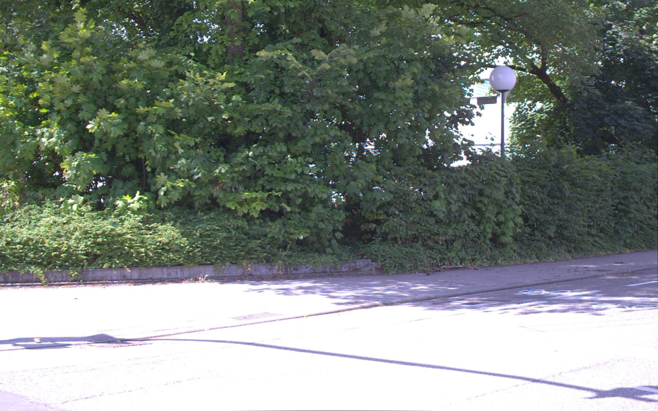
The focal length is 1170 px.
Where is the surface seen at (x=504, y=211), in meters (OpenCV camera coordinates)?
(3.34, 0.19, 22.03)

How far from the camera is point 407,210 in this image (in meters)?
20.4

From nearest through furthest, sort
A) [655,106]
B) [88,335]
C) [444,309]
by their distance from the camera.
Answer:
1. [88,335]
2. [444,309]
3. [655,106]

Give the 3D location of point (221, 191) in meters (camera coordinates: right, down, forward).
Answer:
(-1.66, -0.16, 18.54)

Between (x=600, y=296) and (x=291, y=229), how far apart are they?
516 cm

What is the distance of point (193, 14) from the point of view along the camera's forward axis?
21.1 meters

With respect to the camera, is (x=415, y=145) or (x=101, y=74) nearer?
(x=101, y=74)

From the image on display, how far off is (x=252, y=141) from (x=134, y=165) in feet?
7.01

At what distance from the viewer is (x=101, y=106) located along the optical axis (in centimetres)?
1824

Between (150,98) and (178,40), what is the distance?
89.1 inches

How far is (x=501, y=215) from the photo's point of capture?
22041mm

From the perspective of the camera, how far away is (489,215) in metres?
22.0

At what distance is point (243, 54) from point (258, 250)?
145 inches

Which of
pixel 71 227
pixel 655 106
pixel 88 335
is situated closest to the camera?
pixel 88 335

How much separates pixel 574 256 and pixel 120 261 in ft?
33.8

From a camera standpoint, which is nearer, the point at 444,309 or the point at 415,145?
the point at 444,309

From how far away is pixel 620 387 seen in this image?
8808 mm

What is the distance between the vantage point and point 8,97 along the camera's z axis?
18.9 m

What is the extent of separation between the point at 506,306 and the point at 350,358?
5.16 m

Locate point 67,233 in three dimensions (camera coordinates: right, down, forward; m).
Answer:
(-3.89, 0.48, 17.60)

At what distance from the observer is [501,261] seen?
22.2 meters

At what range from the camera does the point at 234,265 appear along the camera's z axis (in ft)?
60.8

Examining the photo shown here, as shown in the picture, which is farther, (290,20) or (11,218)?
(290,20)
